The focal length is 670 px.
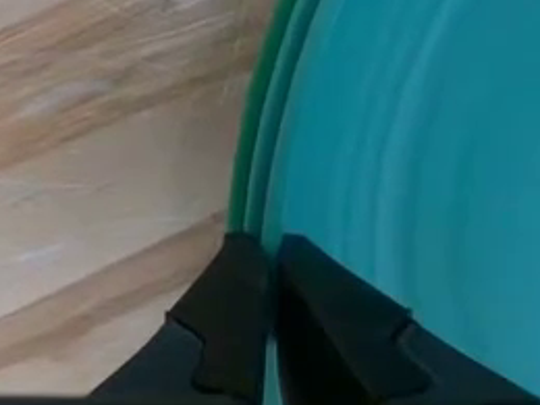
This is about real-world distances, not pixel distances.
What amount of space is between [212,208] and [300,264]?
6.7 centimetres

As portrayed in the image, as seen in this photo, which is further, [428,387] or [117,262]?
[117,262]

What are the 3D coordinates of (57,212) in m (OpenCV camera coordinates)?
(-0.046, 0.002, 0.143)

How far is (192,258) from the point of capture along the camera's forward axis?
156 millimetres

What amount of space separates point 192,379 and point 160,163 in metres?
0.091

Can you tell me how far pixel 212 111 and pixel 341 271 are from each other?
2.68 inches

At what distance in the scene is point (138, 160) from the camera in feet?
0.477

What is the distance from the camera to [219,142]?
0.492 ft

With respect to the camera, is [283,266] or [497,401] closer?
[497,401]

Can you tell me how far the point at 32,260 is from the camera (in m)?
0.144

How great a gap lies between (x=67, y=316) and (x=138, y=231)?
2.5 centimetres

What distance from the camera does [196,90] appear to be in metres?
0.145

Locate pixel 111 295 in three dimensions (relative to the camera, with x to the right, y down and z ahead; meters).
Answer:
(-0.036, 0.021, 0.152)

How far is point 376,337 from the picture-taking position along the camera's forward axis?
0.234 ft

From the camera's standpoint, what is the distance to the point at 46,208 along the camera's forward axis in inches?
5.59

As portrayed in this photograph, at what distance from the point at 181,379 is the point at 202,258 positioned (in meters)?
0.096

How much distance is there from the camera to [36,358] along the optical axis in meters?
0.151

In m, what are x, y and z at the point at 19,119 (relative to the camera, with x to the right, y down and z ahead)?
(-0.052, -0.017, 0.135)

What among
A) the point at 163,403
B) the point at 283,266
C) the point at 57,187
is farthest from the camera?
the point at 57,187

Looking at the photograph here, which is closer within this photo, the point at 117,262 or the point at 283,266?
the point at 283,266

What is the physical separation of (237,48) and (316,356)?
0.286ft

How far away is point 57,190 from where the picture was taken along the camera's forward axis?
14.2cm

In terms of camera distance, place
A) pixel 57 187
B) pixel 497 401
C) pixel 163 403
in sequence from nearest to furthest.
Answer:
pixel 163 403 → pixel 497 401 → pixel 57 187
